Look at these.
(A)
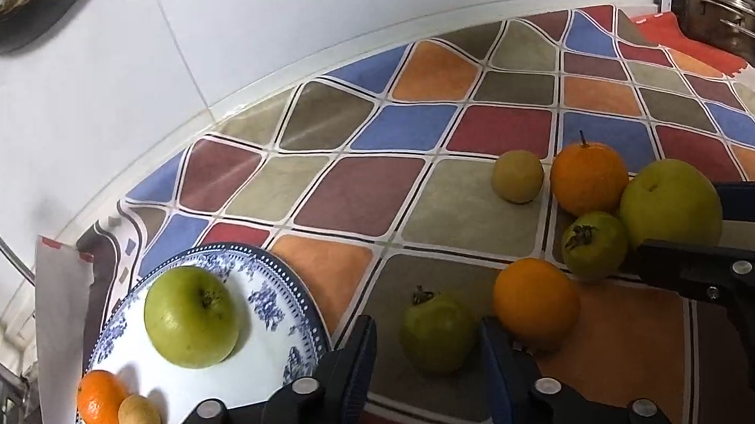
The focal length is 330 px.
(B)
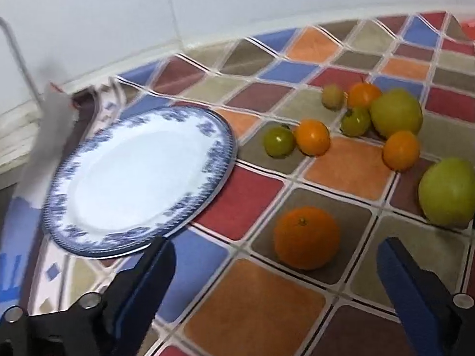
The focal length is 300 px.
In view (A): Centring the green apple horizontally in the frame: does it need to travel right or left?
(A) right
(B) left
A
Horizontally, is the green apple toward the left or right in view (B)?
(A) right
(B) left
A
